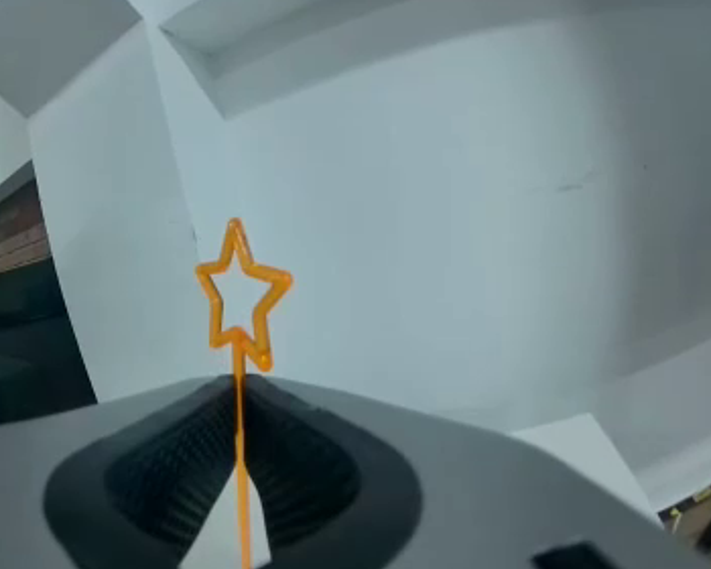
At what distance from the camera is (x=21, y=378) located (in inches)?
19.50

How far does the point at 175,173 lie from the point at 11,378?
0.803m

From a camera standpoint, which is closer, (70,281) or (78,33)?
(78,33)

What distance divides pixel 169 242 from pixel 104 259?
16.0 centimetres

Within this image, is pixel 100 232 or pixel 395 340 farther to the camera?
pixel 395 340

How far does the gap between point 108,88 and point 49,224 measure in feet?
1.059

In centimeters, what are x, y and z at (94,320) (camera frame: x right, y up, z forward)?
(-48.8, -9.1, 45.2)

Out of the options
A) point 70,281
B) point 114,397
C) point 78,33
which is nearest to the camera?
point 78,33

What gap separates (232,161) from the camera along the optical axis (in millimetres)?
502

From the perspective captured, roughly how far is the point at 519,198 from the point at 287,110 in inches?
16.07

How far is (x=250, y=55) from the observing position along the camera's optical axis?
17.27 inches

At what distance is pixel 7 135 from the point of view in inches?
15.38

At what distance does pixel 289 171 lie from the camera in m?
0.504

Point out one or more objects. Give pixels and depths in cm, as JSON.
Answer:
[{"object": "star stick", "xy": [238, 287], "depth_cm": 48.5}]

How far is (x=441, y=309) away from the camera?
1.830 feet

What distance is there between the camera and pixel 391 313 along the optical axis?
56.7 centimetres

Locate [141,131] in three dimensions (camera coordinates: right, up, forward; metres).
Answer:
(-0.301, 0.225, 0.334)

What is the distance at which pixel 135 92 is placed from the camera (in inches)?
12.40
